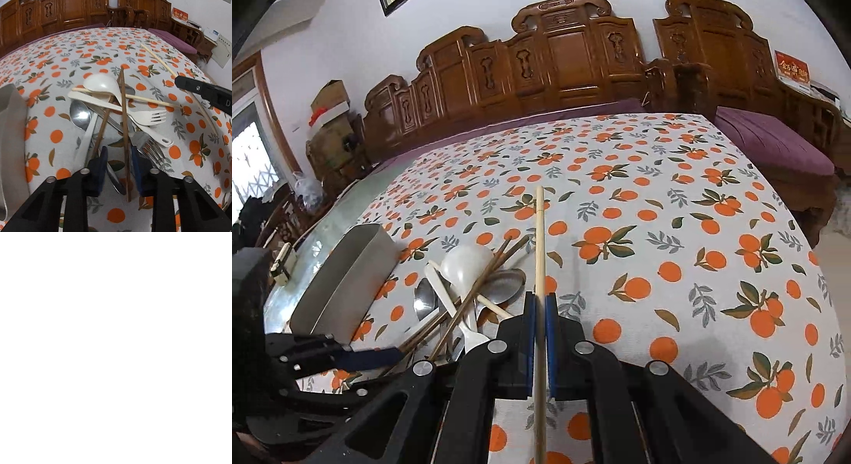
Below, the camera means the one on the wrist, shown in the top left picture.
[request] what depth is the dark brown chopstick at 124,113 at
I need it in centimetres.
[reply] 15.4 centimetres
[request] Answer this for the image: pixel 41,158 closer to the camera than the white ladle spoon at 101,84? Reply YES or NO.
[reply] YES
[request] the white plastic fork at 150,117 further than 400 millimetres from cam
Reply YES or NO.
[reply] NO
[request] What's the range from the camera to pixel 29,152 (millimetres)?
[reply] 127 millimetres
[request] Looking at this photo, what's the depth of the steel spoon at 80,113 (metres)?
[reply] 0.160 metres
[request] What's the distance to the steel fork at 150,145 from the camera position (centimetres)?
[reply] 15.1 centimetres
